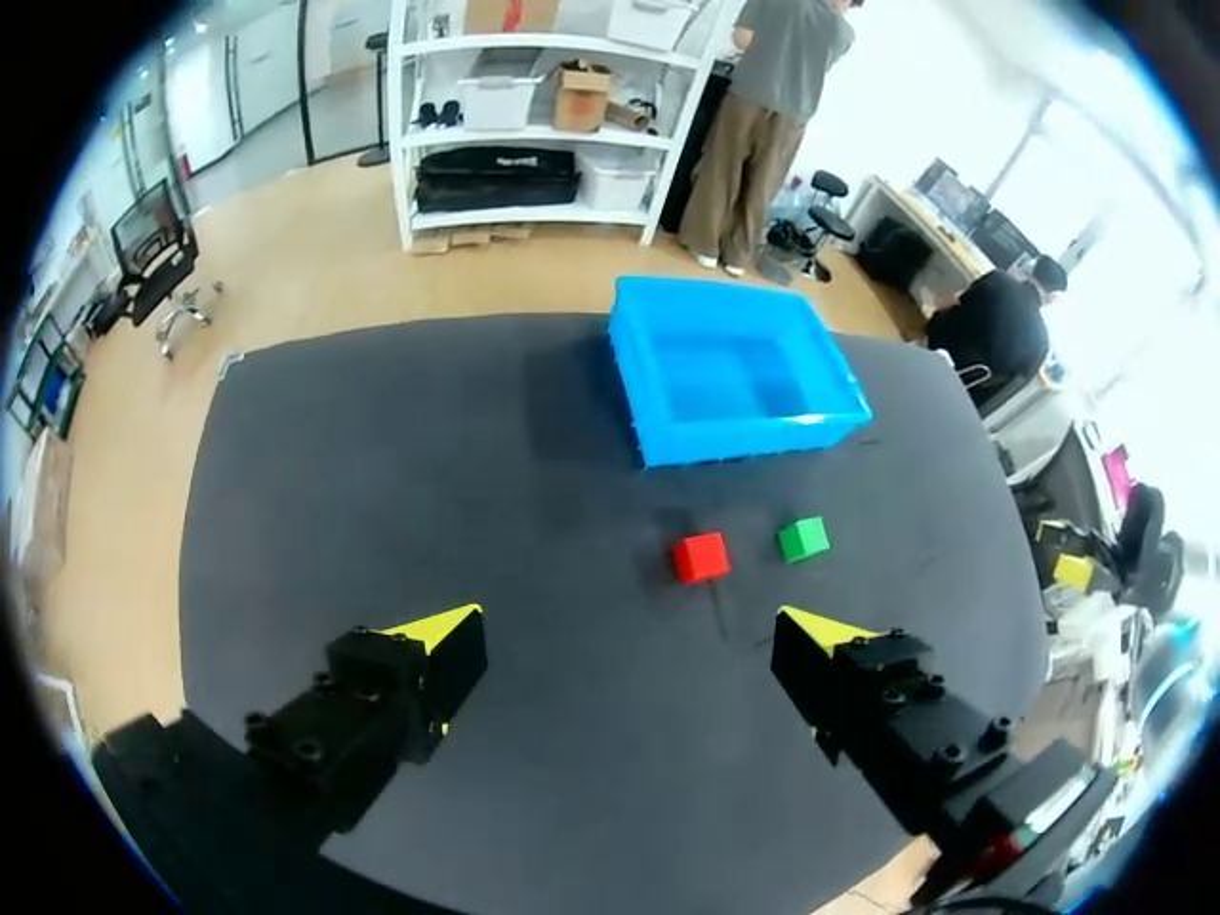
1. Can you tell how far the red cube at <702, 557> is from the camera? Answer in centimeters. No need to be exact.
Close to 28 centimeters.
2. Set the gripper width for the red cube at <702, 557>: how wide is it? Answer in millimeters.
Around 41 millimeters across.
